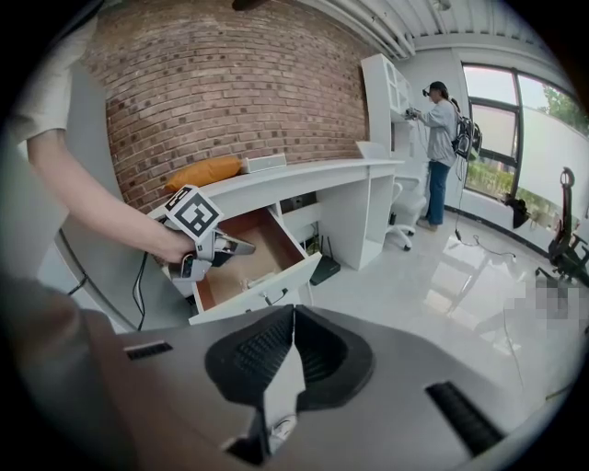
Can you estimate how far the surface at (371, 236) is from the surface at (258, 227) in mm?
About 972 mm apart.
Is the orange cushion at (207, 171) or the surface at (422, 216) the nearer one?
Going with the orange cushion at (207, 171).
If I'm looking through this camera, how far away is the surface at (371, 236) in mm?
The depth is 1101 mm.
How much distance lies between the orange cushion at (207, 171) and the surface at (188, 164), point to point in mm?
Roughly 205 mm.
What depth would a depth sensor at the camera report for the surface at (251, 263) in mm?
It's roughly 453 mm from the lens.
